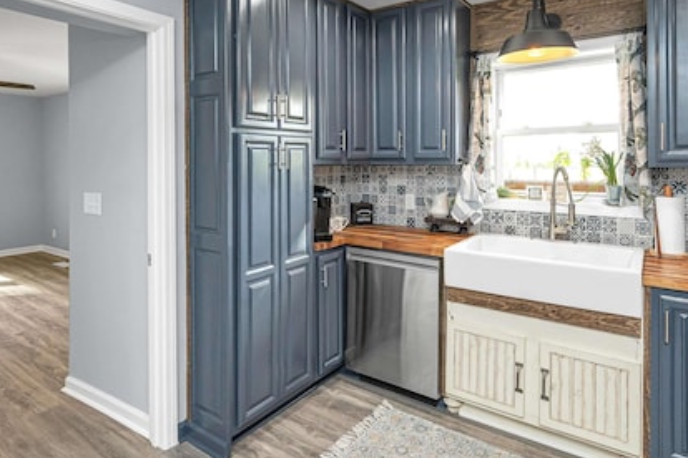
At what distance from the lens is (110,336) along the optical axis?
2.67 metres

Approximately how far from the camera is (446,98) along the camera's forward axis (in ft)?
9.29

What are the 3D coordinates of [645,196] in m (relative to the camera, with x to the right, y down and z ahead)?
(1.70, -0.20, 2.53)

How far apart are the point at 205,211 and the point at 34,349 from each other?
7.90 feet

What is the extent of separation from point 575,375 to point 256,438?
64.5 inches

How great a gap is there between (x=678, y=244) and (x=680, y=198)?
24 cm

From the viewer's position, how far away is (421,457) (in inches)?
92.0

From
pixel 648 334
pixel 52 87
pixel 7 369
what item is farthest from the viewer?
pixel 52 87

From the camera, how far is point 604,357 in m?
2.19

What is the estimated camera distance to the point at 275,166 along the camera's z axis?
95.6 inches

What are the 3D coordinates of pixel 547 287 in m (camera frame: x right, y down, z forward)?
(1.01, 0.28, 2.27)

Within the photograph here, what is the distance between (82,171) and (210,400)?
1576 mm

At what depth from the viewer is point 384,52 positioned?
304 cm

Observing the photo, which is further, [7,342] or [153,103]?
[7,342]

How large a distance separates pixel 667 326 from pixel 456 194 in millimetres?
1433

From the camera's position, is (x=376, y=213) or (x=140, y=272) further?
(x=376, y=213)

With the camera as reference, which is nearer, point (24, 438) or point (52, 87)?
point (24, 438)

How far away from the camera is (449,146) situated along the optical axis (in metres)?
2.87

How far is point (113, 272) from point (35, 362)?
55.6 inches

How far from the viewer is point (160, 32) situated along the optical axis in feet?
7.00

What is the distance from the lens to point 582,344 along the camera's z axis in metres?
2.24

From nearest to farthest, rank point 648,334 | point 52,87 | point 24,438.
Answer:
point 648,334, point 24,438, point 52,87

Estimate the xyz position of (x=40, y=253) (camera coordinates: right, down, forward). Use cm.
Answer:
(-492, 35, 737)
